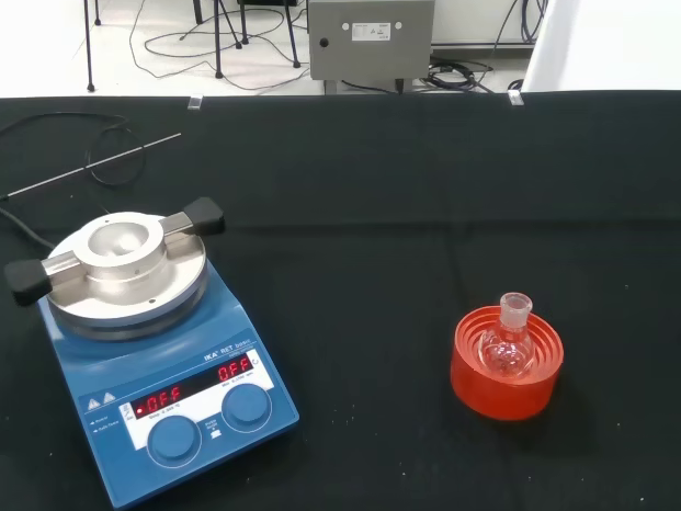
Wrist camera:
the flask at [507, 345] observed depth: 0.59 m
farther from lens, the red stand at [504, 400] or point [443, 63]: point [443, 63]
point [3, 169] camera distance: 0.89 m
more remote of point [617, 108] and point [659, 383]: point [617, 108]
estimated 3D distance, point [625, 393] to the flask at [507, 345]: 0.13 m
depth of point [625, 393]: 0.62 m
